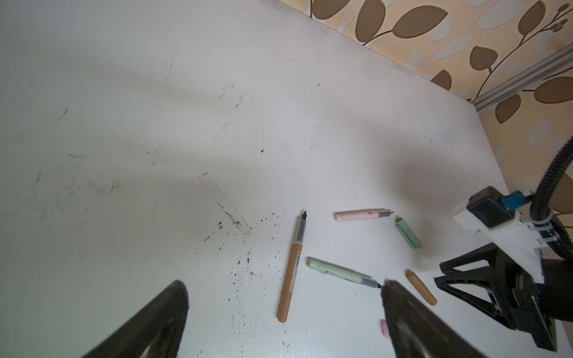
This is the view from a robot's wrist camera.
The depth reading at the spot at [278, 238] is 253mm.
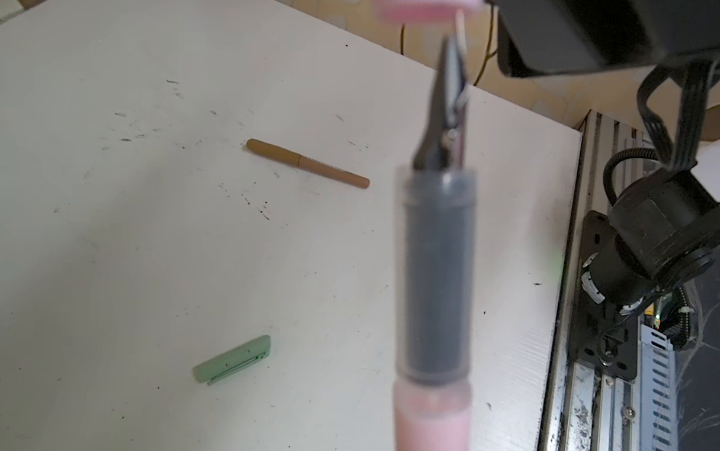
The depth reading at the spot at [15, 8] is 609mm.
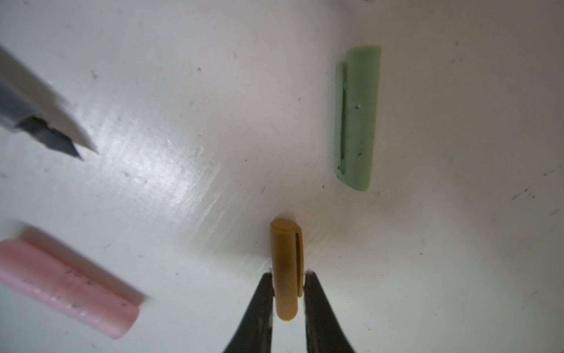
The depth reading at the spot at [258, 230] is 101mm.
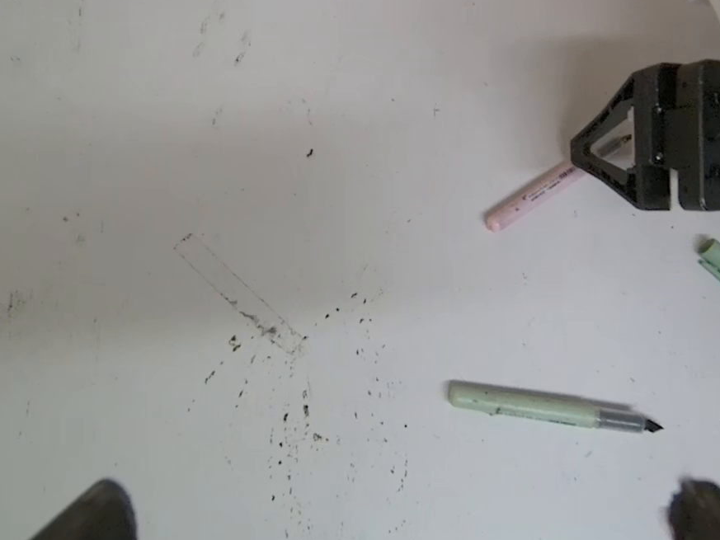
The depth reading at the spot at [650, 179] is 261mm.
